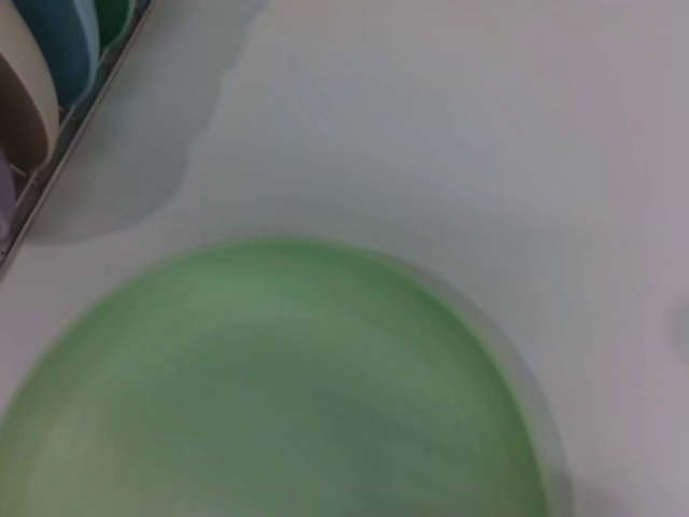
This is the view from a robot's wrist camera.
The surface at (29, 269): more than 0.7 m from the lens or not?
no
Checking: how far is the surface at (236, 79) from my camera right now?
33.5 cm
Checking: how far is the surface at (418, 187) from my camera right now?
30.5 cm
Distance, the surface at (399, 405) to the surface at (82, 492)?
14.1 cm
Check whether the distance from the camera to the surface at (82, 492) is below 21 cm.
no
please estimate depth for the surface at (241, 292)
30.0 cm
